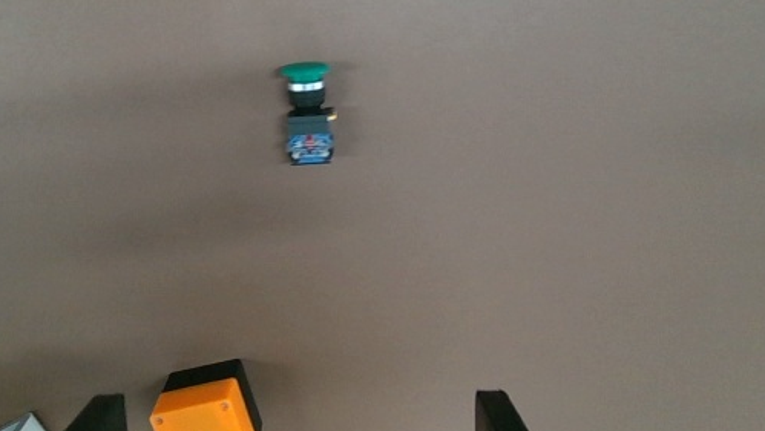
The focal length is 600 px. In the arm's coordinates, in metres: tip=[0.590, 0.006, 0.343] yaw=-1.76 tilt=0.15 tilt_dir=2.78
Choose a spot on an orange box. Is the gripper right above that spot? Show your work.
Orange box: pixel (206, 421)
Going straight down, the gripper lands at: (332, 155)
Error right in the picture ≈ -0.111 m
Error up in the picture ≈ -0.221 m
Picture right, in the arm's axes = (cos(yaw), sin(yaw)) = (cos(-1.76), sin(-1.76)) = (-0.188, -0.982)
Picture up, in the arm's axes = (-sin(yaw), cos(yaw)) = (0.982, -0.188)
Move = error right · picture right + error up · picture up = -0.111 · (-0.188, -0.982) + (-0.221) · (0.982, -0.188) = (-0.196, 0.151) m
Goal = tip + move = (0.590, 0.006) + (-0.196, 0.151) = (0.394, 0.157) m
Distance to move = √((-0.196)² + 0.151²) = 0.247 m
Lined up (within 0.02 m)? 0.247 ≥ 0.02, so no
